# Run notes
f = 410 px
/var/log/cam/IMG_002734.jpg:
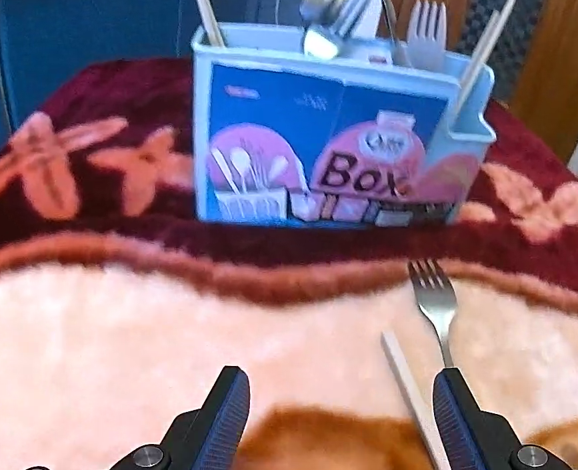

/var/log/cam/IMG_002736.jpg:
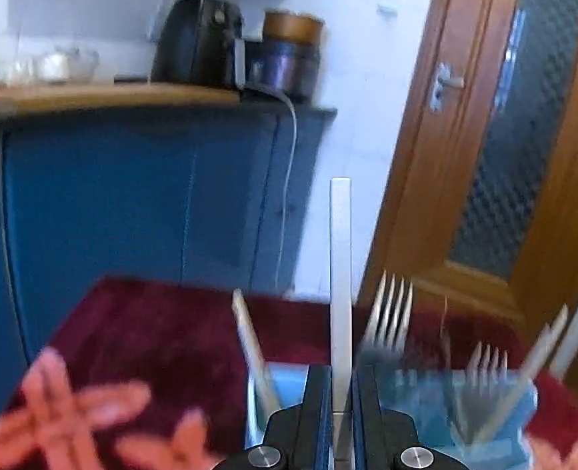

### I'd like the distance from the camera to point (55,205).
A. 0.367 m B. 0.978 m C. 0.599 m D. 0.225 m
C.

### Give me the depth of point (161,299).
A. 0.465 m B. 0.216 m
A.

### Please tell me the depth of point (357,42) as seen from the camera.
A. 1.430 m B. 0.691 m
A.

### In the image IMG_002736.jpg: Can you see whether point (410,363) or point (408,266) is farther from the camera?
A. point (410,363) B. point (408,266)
B.

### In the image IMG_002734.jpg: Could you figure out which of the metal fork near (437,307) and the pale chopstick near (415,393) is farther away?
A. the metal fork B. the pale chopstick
A.

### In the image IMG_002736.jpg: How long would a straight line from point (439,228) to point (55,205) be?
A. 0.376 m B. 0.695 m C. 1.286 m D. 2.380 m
C.

